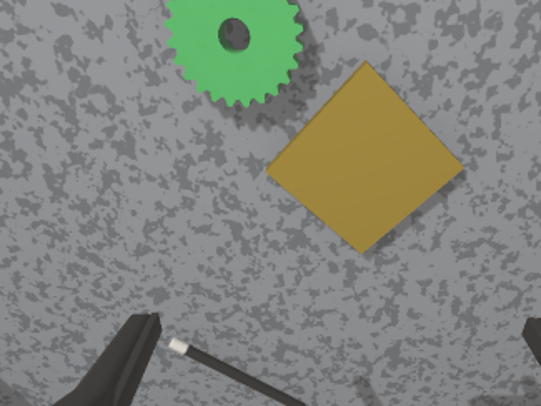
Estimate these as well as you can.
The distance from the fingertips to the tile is 11.4 cm.
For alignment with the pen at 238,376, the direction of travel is left.
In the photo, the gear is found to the left of the gripper.
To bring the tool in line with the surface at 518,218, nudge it right.
